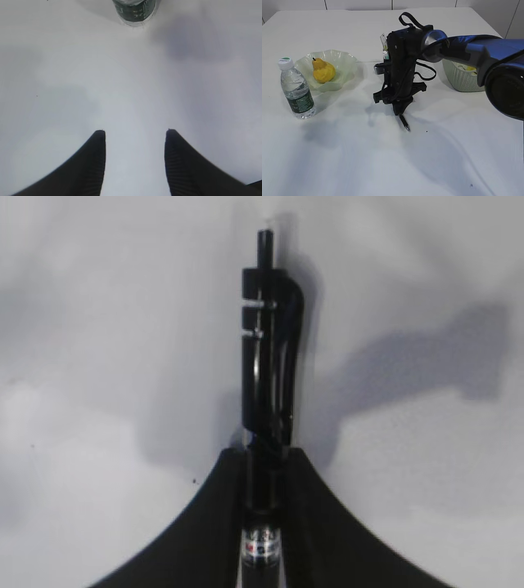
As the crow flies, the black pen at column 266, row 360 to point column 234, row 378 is 2.0 cm.
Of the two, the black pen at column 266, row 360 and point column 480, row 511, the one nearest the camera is the black pen at column 266, row 360.
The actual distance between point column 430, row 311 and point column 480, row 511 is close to 6.7 cm.
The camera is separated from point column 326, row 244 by 10.7 cm.
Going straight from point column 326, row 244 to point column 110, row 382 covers 7.3 cm.
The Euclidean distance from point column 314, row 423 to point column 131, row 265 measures 6.9 cm.
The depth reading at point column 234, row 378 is 11.8 cm.
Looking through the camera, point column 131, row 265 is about 11.0 cm away.
